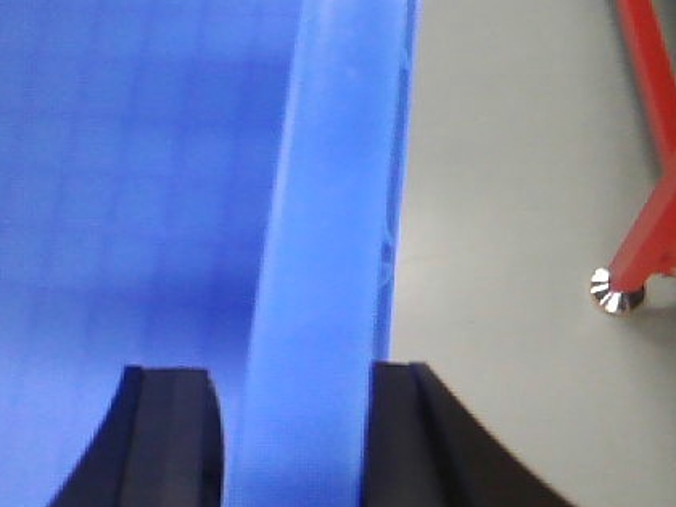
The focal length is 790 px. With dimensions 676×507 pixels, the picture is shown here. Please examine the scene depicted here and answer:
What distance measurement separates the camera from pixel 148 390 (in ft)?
0.34

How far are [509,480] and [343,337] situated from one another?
31 millimetres

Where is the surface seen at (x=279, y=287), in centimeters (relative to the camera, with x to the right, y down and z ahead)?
(-0.8, 0.5, 11.2)

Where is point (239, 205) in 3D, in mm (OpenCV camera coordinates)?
(-37, -18, 300)

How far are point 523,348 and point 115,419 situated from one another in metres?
1.16

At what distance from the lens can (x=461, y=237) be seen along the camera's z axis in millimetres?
1308

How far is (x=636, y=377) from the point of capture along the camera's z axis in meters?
1.20

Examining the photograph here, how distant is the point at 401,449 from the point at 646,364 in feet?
3.94

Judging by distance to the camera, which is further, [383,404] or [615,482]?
[615,482]

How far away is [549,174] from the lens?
1321mm

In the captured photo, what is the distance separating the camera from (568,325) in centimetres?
122.3

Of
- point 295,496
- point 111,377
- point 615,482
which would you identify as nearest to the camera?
point 295,496

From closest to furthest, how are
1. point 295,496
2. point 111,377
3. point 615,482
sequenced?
point 295,496
point 111,377
point 615,482

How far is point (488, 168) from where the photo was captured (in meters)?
1.35

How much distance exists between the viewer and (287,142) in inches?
5.34

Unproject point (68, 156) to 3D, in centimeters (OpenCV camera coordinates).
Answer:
(-9.6, -3.4, 27.8)

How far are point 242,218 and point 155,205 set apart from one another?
0.03 m

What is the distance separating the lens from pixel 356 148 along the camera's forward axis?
116 millimetres

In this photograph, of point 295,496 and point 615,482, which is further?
point 615,482

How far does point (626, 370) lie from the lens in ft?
3.95

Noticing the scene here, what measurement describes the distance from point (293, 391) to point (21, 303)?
7.01 inches

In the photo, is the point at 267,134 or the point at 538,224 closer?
the point at 267,134
